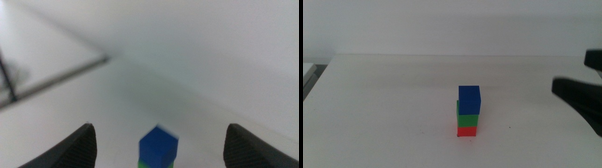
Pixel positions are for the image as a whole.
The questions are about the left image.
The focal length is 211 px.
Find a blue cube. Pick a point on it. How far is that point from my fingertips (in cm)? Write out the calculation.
Where the fingertips would meet: at (161, 140), depth ≈ 11.9 cm
Blue cube: at (159, 147), depth ≈ 33.9 cm
Ahead = object depth - fingertip depth = 33.9 - 11.9 = 22.0 cm
Right of the fingertips ≈ 0.9 cm
Down from the fingertips ≈ 7.1 cm
Total distance = sqrt(ahead^2 + right^2 + down^2) = sqrt(22.0^2 + 0.9^2 + 7.1^2) = 23.1 cm
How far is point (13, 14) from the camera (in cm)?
128.2
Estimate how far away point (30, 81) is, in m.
0.74
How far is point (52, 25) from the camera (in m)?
1.14
